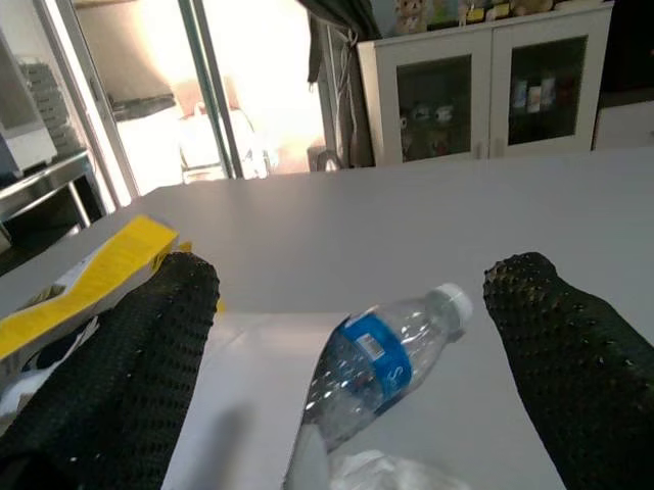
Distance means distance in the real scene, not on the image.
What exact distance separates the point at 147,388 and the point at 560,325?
0.237 ft

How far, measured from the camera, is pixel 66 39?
135.4cm

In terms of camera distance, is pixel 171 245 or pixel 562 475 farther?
pixel 171 245

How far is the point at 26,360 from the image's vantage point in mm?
212

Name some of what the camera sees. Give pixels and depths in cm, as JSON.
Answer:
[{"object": "plastic bottle", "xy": [383, 357], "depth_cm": 21.0}]

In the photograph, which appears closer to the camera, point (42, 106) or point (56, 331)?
point (56, 331)

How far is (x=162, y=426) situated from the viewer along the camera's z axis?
7.1 centimetres

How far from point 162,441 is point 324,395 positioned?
0.141 m

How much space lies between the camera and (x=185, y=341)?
0.261 ft

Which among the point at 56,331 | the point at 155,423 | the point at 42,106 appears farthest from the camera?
the point at 42,106

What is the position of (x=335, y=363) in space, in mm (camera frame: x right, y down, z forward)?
(5, 64, 210)

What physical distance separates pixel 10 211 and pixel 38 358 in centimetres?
96.3

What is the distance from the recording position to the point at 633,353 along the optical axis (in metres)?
0.063

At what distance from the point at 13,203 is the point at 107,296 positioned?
97.1 cm

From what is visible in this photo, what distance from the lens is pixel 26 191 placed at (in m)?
1.016

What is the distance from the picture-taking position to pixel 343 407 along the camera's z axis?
0.202 m

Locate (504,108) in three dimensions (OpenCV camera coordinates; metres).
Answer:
(0.537, -0.393, 1.231)

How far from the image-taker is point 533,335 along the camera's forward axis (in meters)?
0.082
